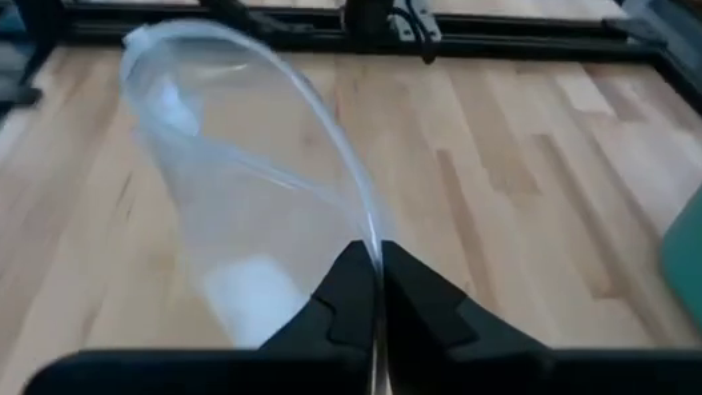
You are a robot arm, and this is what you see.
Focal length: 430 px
The spot at pixel (600, 55) is at a depth of 54.2 cm.
The distance between the lens and the spot at pixel (490, 8) is 61.2 cm.
Straight-line distance, the spot at pixel (365, 327) to the spot at pixel (600, 55): 60.0 cm.
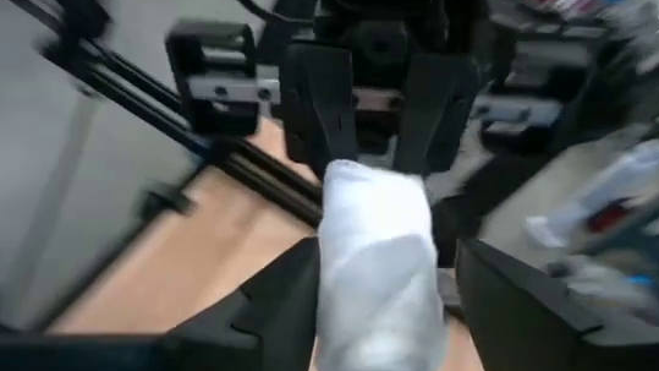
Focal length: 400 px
The spot at pixel (417, 70) is at a depth of 16.2 cm.
The distance between the lens and the spot at pixel (26, 235) is 110.1 cm.
Straight-line distance, the spot at pixel (527, 246) to the spot at pixel (417, 70): 270.3 cm.
